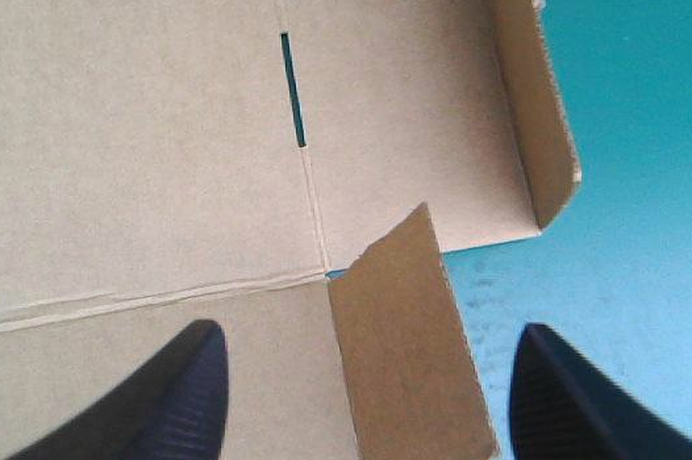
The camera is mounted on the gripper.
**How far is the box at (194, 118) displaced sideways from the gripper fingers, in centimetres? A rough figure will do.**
8 centimetres left

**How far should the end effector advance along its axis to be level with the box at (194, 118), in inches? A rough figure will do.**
7 inches

